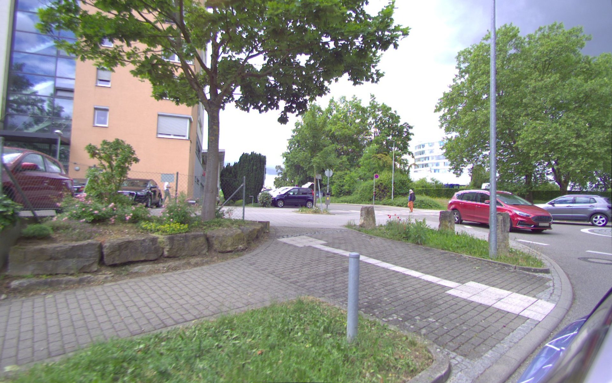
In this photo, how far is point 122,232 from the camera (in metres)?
5.67

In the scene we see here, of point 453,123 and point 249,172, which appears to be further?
point 453,123

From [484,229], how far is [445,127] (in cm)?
3471

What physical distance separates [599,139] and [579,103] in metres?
4.66

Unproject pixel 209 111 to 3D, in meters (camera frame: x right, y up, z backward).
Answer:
(-2.07, 1.65, -7.09)

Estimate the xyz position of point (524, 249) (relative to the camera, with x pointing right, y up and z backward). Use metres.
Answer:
(5.74, -1.53, -8.15)

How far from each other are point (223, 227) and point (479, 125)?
3760 centimetres

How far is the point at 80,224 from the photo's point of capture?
17.5ft

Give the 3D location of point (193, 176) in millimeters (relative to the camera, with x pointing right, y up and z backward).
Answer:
(-9916, 986, -29045)

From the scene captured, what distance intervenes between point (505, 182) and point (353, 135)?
21589 millimetres

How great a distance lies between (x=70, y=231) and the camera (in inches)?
203

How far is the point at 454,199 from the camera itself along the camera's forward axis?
1594cm

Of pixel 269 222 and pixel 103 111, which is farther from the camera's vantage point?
pixel 103 111

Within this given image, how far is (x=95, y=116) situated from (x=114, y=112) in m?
1.33

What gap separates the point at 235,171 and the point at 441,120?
27010 millimetres

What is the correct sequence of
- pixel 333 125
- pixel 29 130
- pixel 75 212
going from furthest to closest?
pixel 333 125, pixel 29 130, pixel 75 212

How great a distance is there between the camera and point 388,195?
105ft

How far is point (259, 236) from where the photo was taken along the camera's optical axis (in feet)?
25.0

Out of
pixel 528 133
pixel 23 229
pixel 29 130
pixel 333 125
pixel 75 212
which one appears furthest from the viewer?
pixel 333 125

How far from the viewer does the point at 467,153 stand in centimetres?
3456

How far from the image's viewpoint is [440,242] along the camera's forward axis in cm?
750

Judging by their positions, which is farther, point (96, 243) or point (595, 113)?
point (595, 113)

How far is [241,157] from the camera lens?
81.8 feet
